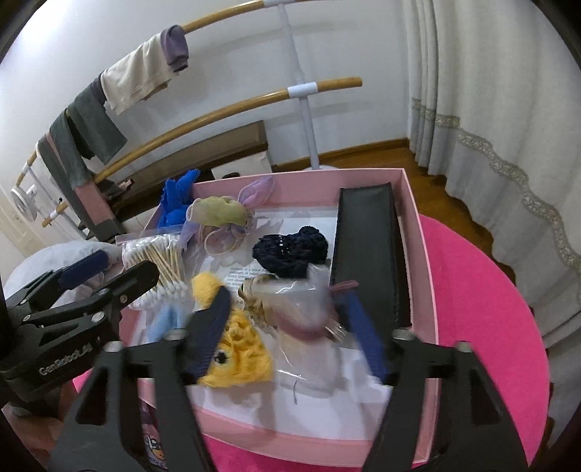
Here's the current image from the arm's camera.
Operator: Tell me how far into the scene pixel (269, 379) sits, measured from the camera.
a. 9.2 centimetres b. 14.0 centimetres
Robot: b.
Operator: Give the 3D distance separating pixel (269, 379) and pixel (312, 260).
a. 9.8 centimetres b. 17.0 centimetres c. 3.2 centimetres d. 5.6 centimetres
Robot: a.
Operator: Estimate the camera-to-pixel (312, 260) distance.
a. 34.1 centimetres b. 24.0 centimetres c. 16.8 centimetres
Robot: c.
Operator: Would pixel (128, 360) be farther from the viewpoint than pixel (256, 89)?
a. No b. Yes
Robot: a.
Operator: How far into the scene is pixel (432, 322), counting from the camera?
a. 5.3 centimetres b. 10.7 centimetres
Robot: b.
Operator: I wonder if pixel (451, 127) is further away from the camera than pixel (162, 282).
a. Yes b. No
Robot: a.
